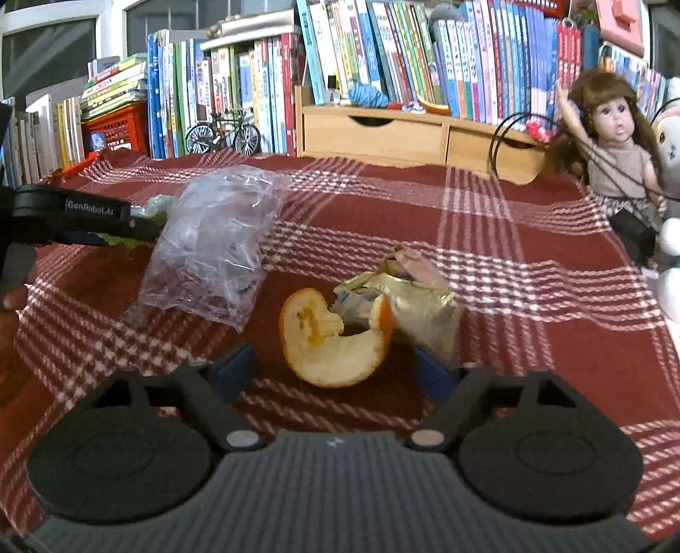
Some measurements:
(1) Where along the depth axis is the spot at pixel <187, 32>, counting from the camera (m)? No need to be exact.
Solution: 0.49 metres.
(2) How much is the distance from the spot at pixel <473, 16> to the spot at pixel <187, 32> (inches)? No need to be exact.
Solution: 23 inches.
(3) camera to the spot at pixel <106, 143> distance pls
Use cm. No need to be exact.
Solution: 57 centimetres.
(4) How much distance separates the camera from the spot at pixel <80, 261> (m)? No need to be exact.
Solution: 0.24 metres.
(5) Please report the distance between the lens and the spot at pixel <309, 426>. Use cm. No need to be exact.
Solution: 13 centimetres.
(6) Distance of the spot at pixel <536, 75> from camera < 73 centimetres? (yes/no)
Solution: Yes.
